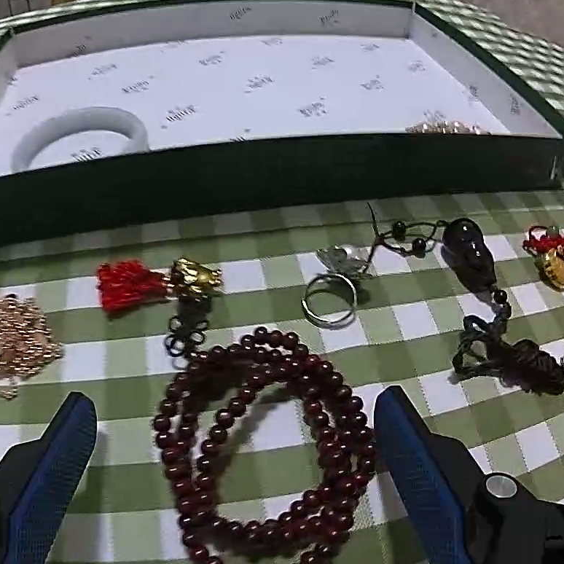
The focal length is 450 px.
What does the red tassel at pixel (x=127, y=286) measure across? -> 1.6 cm
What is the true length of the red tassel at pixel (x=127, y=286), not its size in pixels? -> 2.4 cm
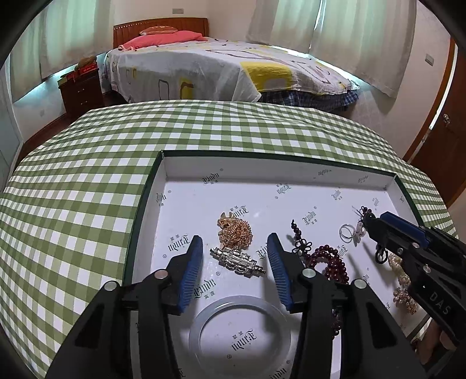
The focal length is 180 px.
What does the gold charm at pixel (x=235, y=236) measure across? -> 2.6 cm
